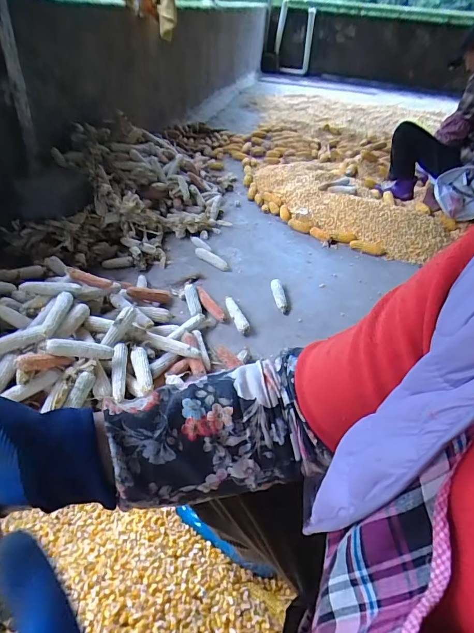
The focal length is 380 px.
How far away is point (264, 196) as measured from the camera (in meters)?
2.37

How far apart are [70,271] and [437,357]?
1172 mm

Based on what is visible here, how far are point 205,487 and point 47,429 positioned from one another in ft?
0.43

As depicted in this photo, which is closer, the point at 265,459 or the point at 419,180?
the point at 265,459

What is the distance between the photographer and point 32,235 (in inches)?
61.63

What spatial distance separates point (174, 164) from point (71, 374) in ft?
5.41

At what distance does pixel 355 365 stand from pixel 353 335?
0.082ft

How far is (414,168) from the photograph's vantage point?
7.702 feet

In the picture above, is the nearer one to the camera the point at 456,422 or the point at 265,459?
the point at 456,422

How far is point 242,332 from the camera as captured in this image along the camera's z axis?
128.6 cm

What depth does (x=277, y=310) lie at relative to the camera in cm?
143.2

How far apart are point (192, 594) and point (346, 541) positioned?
53.4cm

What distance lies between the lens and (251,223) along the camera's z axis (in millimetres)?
2071

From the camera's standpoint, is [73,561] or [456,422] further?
[73,561]

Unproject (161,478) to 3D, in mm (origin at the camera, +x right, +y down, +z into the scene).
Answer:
(-59, 125, 294)

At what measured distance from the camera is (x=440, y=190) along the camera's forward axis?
200.5cm

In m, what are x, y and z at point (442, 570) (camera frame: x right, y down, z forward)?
(0.090, 0.112, 0.167)

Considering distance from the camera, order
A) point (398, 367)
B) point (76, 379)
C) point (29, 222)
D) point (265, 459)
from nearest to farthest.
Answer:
1. point (398, 367)
2. point (265, 459)
3. point (76, 379)
4. point (29, 222)

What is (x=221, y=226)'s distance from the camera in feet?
6.55

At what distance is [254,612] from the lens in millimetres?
607

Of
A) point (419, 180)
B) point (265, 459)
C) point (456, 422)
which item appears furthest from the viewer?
point (419, 180)

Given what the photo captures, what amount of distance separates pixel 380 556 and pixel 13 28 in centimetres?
197.8

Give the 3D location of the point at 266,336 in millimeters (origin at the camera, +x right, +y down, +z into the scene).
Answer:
(104, 69, 1321)
